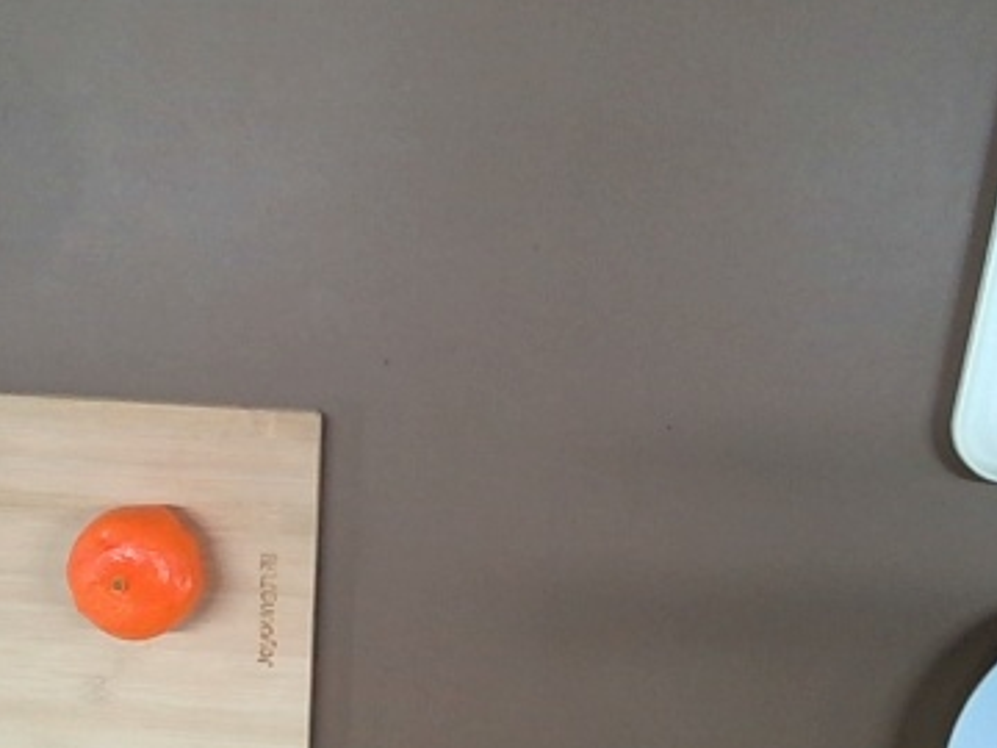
Of the cutting board at (20, 693) and the orange at (139, 577), the narrower object in reality is the orange.
For horizontal centring in the image, the cutting board at (20, 693) has to move to the right.
The direction the orange at (139, 577) must move sideways to be horizontally centred in the image is right.
The way the cutting board at (20, 693) must go, vertically in the frame, to land at the orange at (139, 577) is up.
